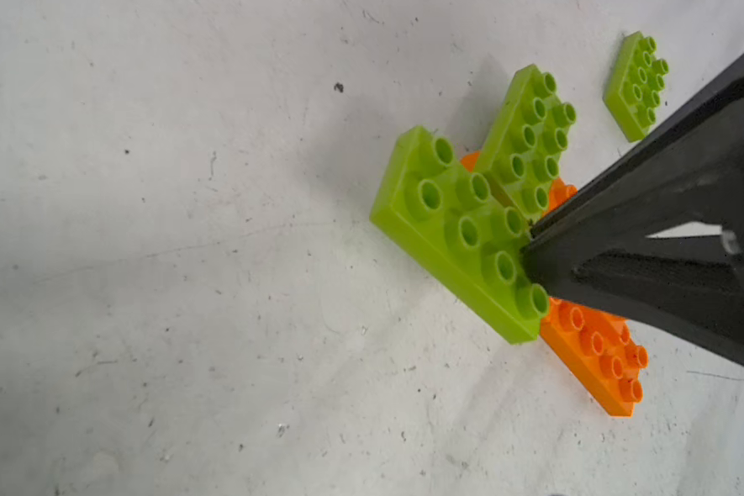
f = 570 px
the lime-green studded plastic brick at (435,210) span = 6 cm
